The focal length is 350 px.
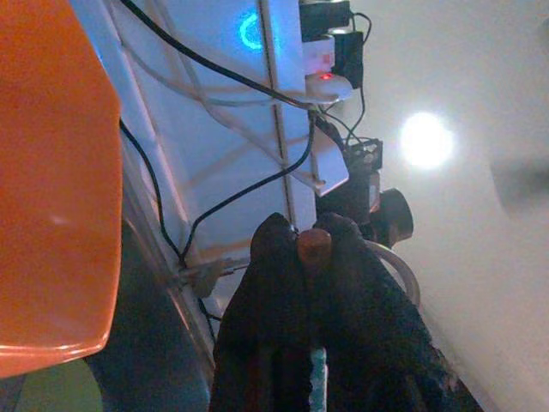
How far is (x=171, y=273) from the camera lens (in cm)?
49.5

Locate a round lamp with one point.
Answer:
(426,140)

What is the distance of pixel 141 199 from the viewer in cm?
43.2

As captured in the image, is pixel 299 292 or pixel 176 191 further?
pixel 176 191

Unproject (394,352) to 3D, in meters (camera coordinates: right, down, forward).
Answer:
(0.020, 0.024, 0.057)

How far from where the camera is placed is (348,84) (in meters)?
0.461

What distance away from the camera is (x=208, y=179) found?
491mm

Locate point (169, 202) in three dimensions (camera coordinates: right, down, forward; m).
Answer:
(-0.150, -0.006, 0.494)

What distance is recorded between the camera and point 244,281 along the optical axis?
73 millimetres

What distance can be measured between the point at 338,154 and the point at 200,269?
0.845 feet

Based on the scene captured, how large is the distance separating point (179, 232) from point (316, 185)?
215mm

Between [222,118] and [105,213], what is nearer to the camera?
[105,213]

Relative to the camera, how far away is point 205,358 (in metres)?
0.587

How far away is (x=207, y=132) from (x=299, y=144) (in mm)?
124

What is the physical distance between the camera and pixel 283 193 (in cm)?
52.3

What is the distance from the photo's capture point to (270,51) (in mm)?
390

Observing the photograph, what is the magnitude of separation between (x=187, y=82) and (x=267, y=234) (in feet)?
1.202
